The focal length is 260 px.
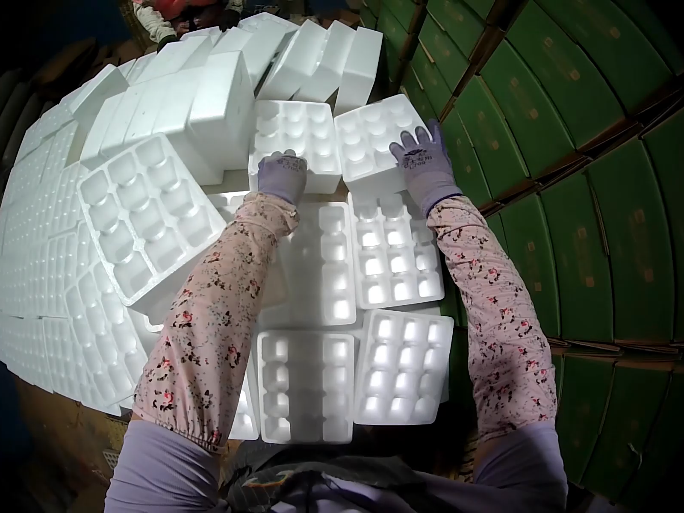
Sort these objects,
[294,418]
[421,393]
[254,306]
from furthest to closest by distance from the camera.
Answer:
[421,393], [294,418], [254,306]

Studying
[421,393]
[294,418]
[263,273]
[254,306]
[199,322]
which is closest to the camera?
[199,322]

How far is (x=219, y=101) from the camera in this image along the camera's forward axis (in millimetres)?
356

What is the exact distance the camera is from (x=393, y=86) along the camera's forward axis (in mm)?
595

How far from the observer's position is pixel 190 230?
34.2 cm

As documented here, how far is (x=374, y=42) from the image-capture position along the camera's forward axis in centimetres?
49.0

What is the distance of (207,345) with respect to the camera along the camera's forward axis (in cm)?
19.1

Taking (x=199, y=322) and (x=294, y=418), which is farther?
(x=294, y=418)

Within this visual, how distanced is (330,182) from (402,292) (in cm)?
26.9

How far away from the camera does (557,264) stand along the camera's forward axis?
24.4 centimetres

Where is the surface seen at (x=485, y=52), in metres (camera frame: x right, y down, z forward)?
(0.216, -0.297, 0.254)

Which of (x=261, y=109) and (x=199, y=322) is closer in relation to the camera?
(x=199, y=322)

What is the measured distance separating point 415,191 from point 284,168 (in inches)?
7.77

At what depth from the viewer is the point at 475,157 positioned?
0.369m

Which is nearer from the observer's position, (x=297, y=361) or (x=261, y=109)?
(x=297, y=361)

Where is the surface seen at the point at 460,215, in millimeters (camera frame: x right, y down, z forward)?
(149, -51, 305)

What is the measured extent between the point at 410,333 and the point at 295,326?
255 mm

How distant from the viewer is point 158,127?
0.338 meters

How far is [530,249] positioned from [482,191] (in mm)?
130

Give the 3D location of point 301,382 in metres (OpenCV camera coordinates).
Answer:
(-0.076, 0.242, 0.457)

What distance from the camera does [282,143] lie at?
1.683 feet

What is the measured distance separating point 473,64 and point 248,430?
31.20 inches

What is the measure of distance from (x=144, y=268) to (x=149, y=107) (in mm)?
317
